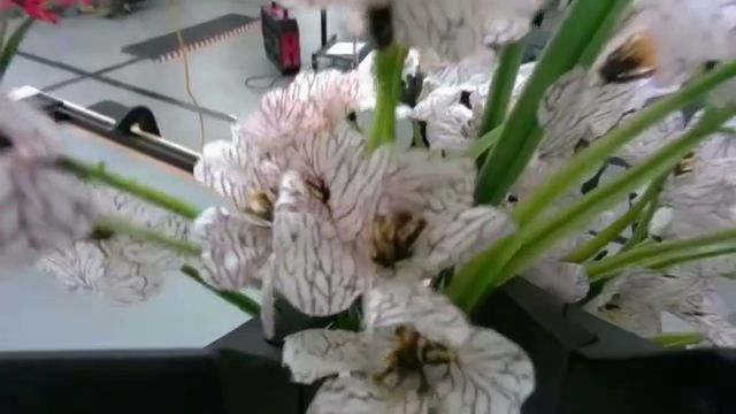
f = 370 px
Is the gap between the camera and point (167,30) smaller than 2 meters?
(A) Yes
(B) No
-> (B)
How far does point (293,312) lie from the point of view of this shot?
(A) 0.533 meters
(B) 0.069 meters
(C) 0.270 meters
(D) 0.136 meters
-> (B)
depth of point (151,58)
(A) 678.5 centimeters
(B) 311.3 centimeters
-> (B)
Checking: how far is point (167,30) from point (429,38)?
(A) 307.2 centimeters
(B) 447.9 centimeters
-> (B)
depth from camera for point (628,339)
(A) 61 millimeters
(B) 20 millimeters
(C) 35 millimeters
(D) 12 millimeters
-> (A)
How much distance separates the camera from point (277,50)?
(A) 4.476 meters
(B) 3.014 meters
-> (B)
